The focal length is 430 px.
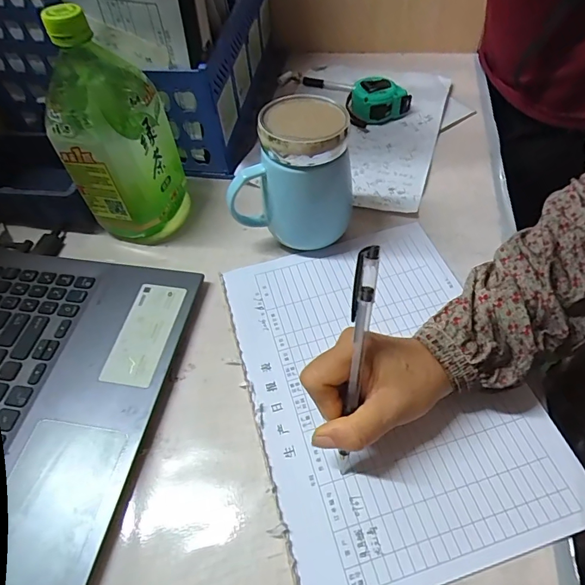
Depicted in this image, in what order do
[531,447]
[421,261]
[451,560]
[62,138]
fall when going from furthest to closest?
[421,261] → [62,138] → [531,447] → [451,560]

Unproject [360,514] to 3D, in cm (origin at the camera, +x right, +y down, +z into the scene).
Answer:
(4.6, 15.0, 29.2)

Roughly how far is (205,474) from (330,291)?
0.188 m

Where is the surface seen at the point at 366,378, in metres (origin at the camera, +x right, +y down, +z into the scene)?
(0.049, 0.056, 0.283)

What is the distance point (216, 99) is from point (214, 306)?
0.716ft

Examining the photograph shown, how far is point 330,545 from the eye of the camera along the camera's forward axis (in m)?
0.282

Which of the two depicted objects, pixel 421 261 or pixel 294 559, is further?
pixel 421 261

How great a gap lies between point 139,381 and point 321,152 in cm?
23.4

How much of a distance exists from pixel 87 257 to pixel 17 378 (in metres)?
0.132

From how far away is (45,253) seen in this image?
17.47 inches

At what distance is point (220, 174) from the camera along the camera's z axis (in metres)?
0.508

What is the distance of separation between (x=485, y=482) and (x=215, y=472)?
0.624ft

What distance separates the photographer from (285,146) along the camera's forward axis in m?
0.336

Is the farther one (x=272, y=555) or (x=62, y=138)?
(x=62, y=138)

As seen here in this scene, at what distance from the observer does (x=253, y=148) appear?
514mm

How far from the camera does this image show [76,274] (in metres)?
0.416

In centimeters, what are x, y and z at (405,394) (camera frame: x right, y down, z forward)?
(7.4, 6.6, 28.1)

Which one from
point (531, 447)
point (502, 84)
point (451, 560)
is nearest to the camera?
point (451, 560)

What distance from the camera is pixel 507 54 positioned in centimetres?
54.6

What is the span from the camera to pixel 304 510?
295 mm

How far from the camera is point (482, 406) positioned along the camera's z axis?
0.328 m

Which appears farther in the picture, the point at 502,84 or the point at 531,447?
the point at 502,84

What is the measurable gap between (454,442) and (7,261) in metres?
0.437
